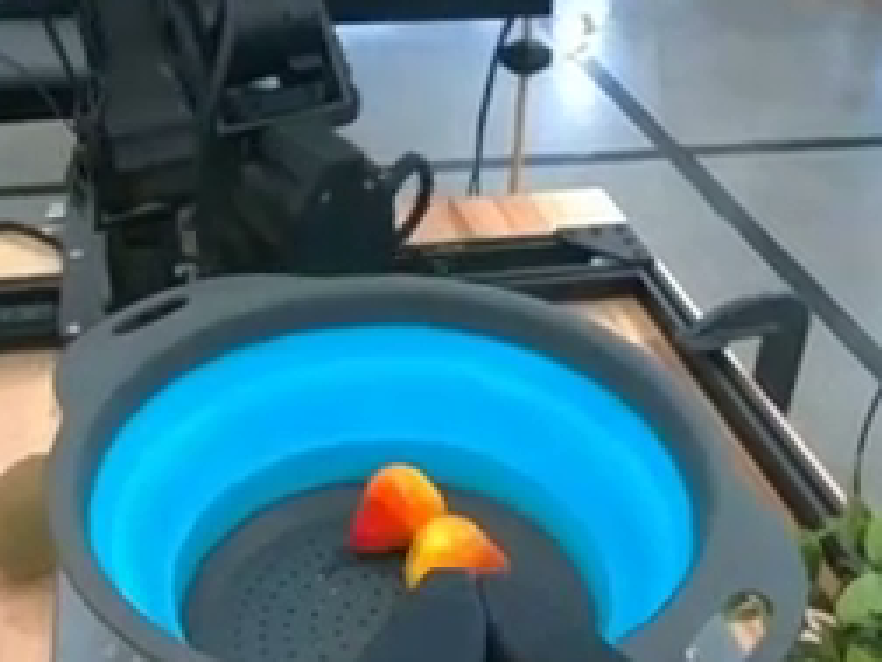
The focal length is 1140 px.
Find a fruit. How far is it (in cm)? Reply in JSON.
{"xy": [404, 502], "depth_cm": 39.9}
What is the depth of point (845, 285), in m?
2.602
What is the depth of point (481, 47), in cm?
379.6
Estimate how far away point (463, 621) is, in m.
0.091
